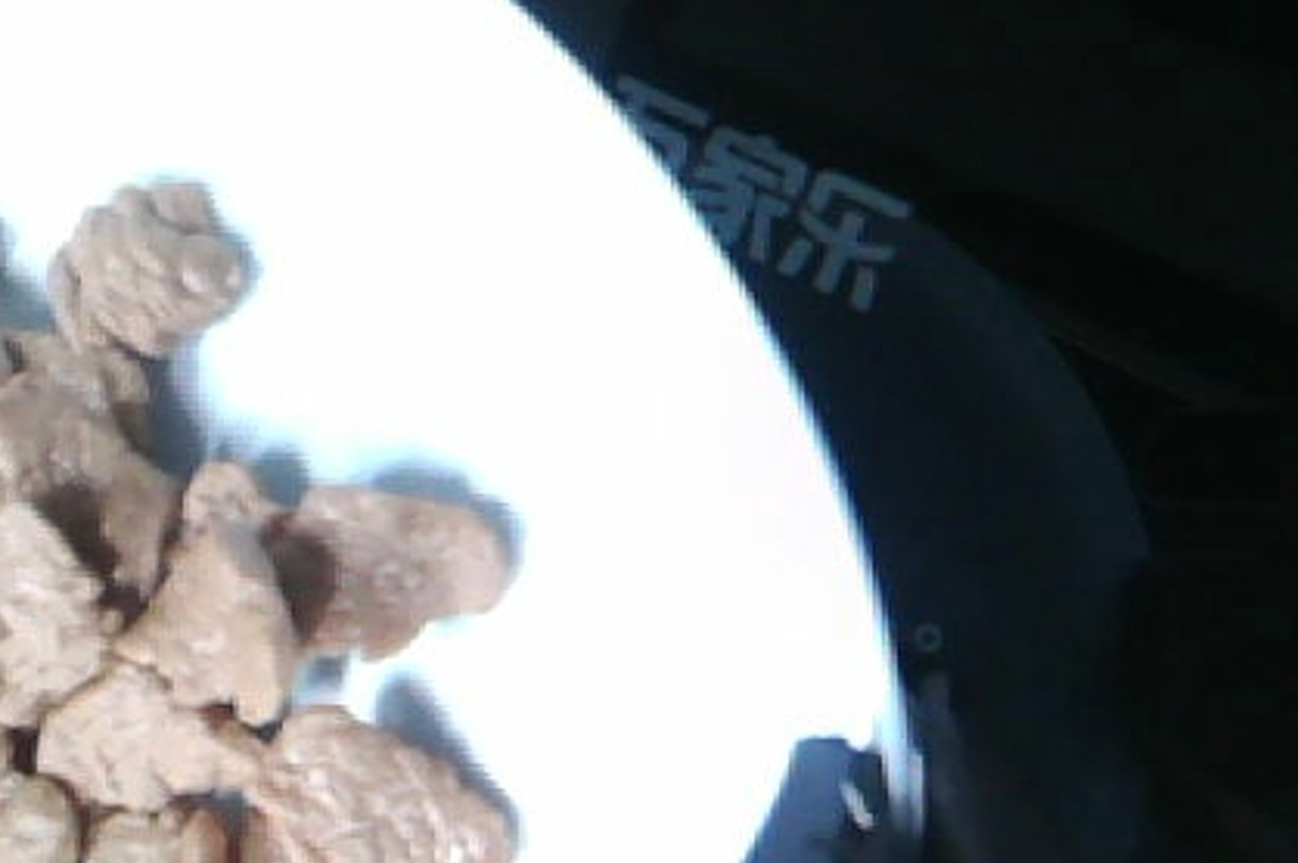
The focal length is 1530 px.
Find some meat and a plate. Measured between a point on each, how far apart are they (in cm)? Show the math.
Meat: pixel (141, 653), depth ≈ 14.8 cm
Plate: pixel (513, 280), depth ≈ 13.5 cm
Difference in the image plane ≈ 5.2 cm
Depth difference = 14.8 - 13.5 = 1.3 cm
Total distance = √(difference in the image plane² + depth difference²) = √(5.2² + 1.3²) = 5.4 cm
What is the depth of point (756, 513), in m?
0.12
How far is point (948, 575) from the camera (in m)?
0.17
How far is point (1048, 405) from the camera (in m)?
0.18
